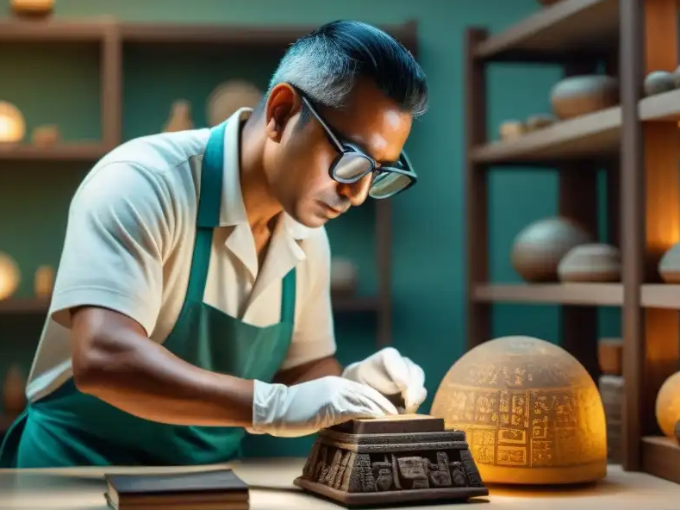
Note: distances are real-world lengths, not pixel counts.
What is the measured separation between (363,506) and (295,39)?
2829 millimetres

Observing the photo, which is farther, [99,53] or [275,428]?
[99,53]

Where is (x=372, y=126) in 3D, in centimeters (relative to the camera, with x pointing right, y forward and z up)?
(5, 193, 22)

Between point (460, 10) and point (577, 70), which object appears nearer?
point (577, 70)

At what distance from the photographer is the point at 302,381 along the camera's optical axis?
2391 mm

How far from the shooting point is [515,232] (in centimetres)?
459

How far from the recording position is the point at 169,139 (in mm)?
2187

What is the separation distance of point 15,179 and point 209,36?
36.8 inches

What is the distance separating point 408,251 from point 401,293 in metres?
0.17

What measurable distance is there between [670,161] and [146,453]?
1180 millimetres

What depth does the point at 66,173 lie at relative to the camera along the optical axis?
4433 millimetres

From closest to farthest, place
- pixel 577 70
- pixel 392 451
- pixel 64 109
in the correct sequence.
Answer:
pixel 392 451 < pixel 577 70 < pixel 64 109

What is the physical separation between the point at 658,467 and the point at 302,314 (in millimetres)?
776

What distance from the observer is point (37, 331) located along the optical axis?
4.41m

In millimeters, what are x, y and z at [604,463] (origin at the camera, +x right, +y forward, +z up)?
(451, 1946, -356)

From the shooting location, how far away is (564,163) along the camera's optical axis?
3663 millimetres

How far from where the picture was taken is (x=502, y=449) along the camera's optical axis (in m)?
1.85

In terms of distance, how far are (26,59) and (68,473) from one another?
2694mm

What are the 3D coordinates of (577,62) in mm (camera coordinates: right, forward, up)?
(763, 3685, 620)

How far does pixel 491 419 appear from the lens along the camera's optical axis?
186 centimetres

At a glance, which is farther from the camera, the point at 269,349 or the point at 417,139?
the point at 417,139

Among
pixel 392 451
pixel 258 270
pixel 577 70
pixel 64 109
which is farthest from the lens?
pixel 64 109

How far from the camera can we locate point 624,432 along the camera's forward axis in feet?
7.33
